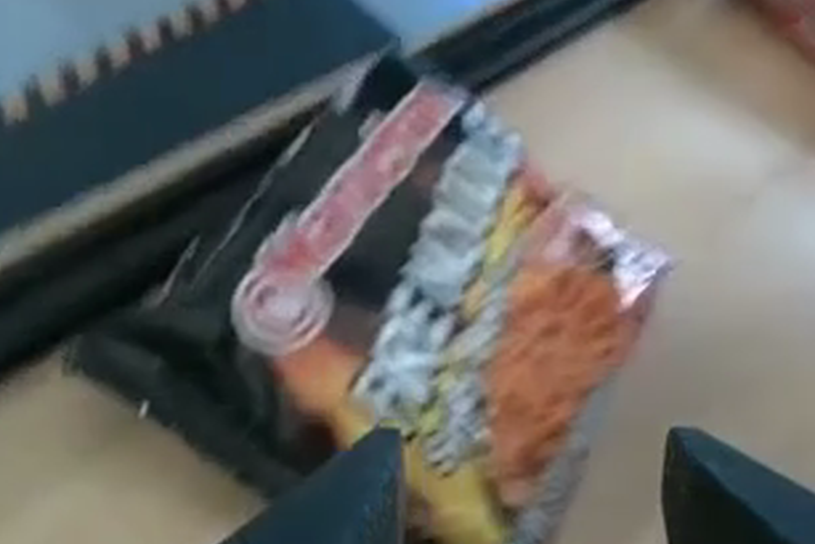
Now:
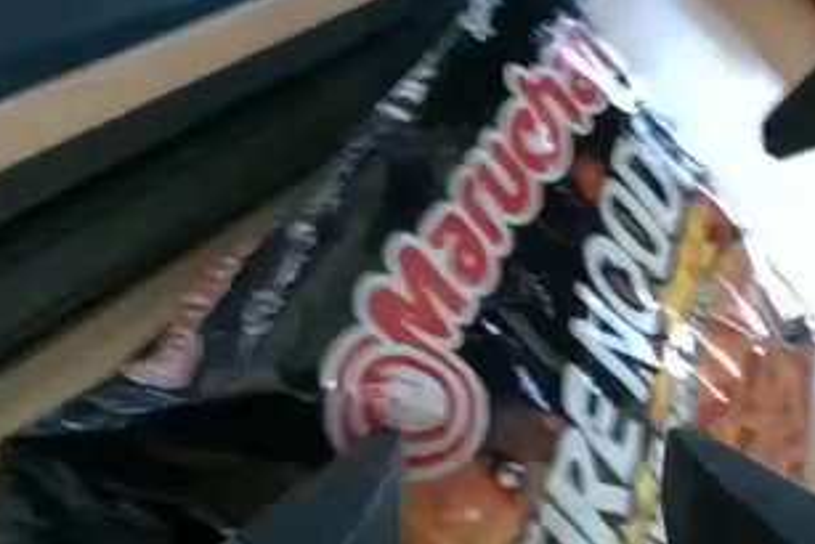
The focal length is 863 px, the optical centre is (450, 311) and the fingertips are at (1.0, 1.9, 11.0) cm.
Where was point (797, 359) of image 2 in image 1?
[608, 280]
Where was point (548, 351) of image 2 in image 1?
[384, 277]
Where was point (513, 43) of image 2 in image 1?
[380, 108]
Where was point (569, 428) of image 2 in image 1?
[391, 319]
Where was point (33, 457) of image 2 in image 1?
[102, 339]
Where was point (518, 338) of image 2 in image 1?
[363, 270]
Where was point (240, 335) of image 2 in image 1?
[194, 277]
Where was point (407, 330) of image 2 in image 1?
[286, 270]
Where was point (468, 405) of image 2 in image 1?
[319, 307]
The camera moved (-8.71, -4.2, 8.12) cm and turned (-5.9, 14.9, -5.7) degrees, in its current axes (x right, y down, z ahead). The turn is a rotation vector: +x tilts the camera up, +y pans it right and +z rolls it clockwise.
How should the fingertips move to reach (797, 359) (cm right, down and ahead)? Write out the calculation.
Match in image 1: (608, 280)
Lens distortion: small
Corrected for the turn = (608, 280) rotated by (5.9, -14.9, 5.7) degrees = (389, 196)
Parallax in x = 389 - 797 = -408 px
Pixels from centre = 389 - 450 = -61 px
Depth = (focal length * move right - pixels from centre * move ahead) / parallax = (863 * (-8.71) - (-61) * 8.12) / (-408) = (-7516.73 - (-495.32)) / (-408) = -7021.41 / (-408) = 17.2 cm
Right of the camera = (x - centre x) * depth / focal length = (797 - 450) * 17.2 / 863 = 6.9 cm
Down from the camera = (y - centre y) * depth / focal length = (359 - 311) * 17.2 / 863 = 1.0 cm
Offset = (right, down, depth) - fingertips = (6.9, 1.0, 17.2) - (1.0, 1.9, 11.0) = (5.9, -0.9, 6.2) cm
Between the fingers? no
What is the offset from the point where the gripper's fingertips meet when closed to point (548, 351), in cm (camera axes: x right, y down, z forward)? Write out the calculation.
Match in image 1: (384, 277)
Lens distortion: small
Corrected for the turn = (384, 277) rotated by (5.9, -14.9, 5.7) degrees = (155, 164)
Parallax in x = 155 - 548 = -393 px
Pixels from centre = 155 - 450 = -295 px
Depth = (focal length * move right - pixels from centre * move ahead) / parallax = (863 * (-8.71) - (-295) * 8.12) / (-393) = (-7516.73 - (-2395.4)) / (-393) = -5121.33 / (-393) = 13.0 cm
Right of the camera = (x - centre x) * depth / focal length = (548 - 450) * 13.0 / 863 = 1.5 cm
Down from the camera = (y - centre y) * depth / focal length = (351 - 311) * 13.0 / 863 = 0.6 cm
Offset = (right, down, depth) - fingertips = (1.5, 0.6, 13.0) - (1.0, 1.9, 11.0) = (0.5, -1.3, 2.0) cm
Between the fingers? no
